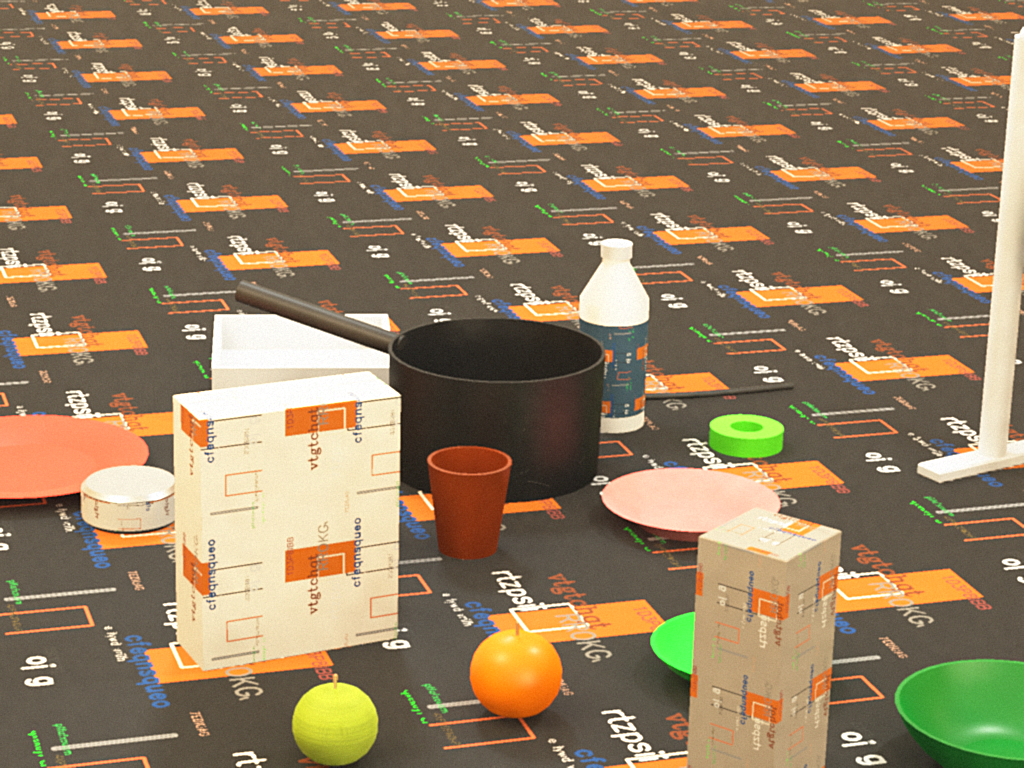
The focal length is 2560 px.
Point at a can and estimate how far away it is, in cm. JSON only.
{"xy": [129, 500], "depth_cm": 219.1}
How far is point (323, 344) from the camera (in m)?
2.713
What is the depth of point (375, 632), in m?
1.999
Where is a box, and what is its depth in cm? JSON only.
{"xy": [286, 518], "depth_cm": 193.5}
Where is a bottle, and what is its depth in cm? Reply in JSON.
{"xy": [619, 335], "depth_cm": 245.8}
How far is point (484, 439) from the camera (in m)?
2.279
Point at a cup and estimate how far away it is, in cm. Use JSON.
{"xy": [468, 499], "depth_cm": 214.5}
